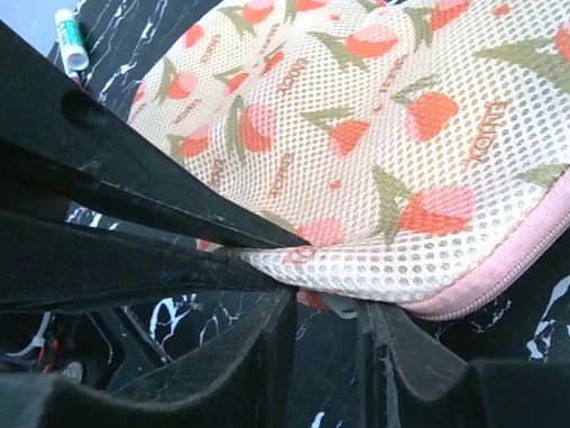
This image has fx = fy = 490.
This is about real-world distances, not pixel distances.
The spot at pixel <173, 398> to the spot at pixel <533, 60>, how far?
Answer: 13.8cm
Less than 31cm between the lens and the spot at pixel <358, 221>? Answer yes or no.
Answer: yes
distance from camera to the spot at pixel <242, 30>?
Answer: 25.6cm
